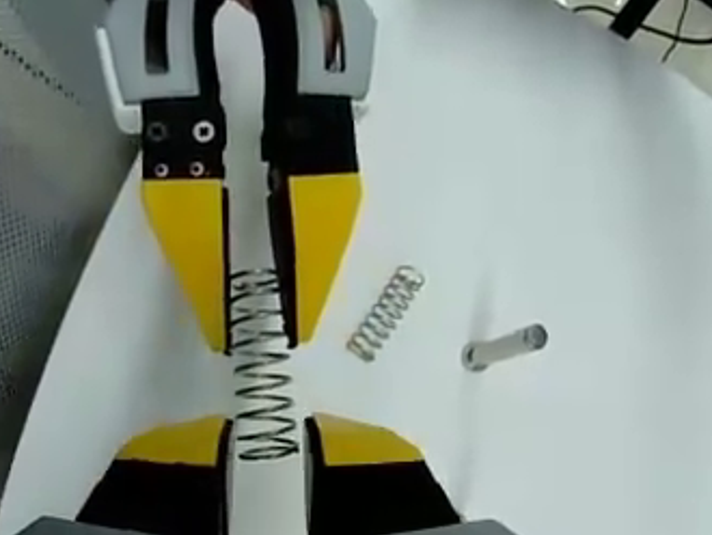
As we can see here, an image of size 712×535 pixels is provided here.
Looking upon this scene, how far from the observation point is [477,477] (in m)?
0.220

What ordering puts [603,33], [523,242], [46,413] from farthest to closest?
[603,33] → [523,242] → [46,413]

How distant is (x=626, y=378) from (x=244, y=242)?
26.3 centimetres

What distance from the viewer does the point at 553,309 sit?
0.267 m

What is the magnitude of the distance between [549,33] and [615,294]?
25.7cm

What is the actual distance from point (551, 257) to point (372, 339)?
0.444 feet

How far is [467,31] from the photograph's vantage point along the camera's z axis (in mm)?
342

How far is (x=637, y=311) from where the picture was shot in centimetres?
28.7

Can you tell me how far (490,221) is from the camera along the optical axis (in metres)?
0.276

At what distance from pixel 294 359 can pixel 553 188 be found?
0.213 meters

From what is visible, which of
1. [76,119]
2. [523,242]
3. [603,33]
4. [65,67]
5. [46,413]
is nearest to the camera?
[46,413]

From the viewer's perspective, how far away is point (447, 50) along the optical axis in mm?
325

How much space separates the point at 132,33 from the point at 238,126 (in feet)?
0.526

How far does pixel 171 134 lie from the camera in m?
0.108

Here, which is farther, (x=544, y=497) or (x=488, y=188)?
(x=488, y=188)

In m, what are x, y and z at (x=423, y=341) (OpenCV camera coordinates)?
(0.037, 0.039, 0.238)

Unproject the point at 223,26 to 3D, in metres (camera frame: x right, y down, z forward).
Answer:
(-0.088, -0.171, 0.282)

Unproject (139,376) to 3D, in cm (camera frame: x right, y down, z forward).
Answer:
(-9.9, 5.4, 19.4)

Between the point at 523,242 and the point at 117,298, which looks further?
the point at 523,242

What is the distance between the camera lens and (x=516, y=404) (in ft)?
0.785

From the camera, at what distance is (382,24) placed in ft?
1.046

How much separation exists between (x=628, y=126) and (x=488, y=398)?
0.970ft

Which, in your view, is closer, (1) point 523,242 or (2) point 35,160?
(2) point 35,160
